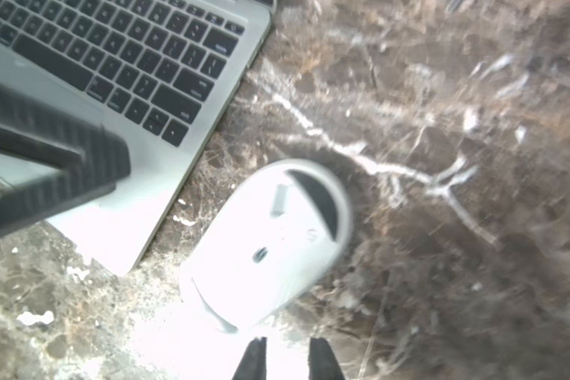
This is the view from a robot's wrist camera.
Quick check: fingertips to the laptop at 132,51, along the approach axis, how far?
Roughly 170 mm.
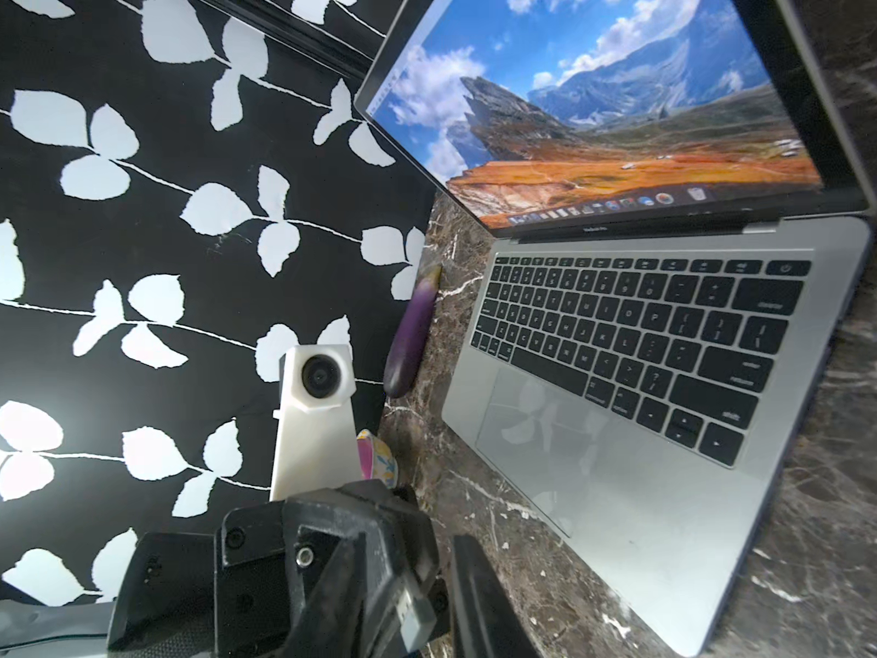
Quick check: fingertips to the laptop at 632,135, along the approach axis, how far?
Roughly 162 mm.
